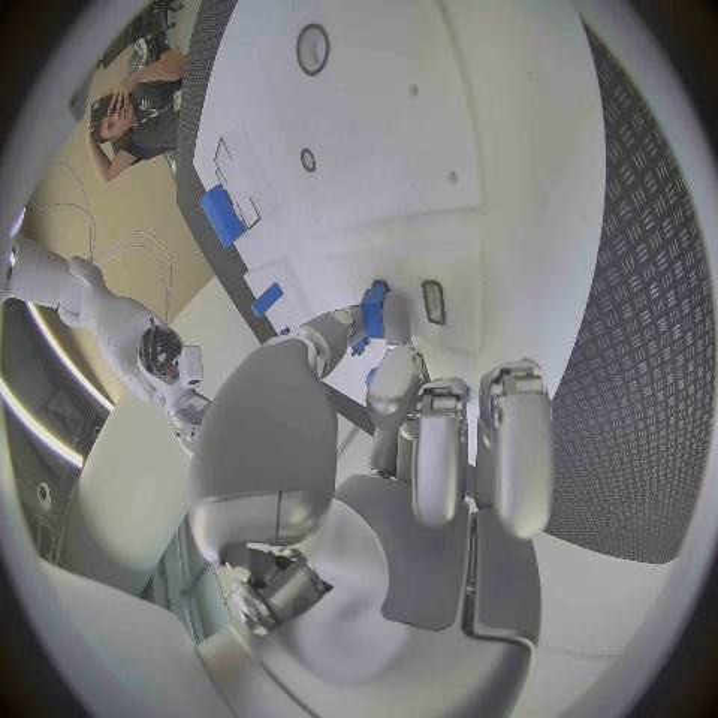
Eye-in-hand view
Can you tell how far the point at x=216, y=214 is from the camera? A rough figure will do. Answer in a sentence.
Looking through the camera, the point at x=216, y=214 is about 0.17m away.

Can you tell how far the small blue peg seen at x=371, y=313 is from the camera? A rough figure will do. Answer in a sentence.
Looking through the camera, the small blue peg seen at x=371, y=313 is about 0.12m away.

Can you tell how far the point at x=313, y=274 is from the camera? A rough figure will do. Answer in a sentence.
Looking through the camera, the point at x=313, y=274 is about 0.18m away.

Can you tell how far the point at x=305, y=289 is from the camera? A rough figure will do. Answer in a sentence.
Looking through the camera, the point at x=305, y=289 is about 0.20m away.

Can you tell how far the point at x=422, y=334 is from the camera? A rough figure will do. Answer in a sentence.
Looking through the camera, the point at x=422, y=334 is about 0.13m away.

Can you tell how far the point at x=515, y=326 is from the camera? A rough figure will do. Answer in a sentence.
Looking through the camera, the point at x=515, y=326 is about 0.09m away.

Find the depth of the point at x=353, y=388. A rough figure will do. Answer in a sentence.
The depth of the point at x=353, y=388 is 0.31m.

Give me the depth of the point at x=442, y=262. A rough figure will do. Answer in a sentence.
The distance between the lens and the point at x=442, y=262 is 0.09m.

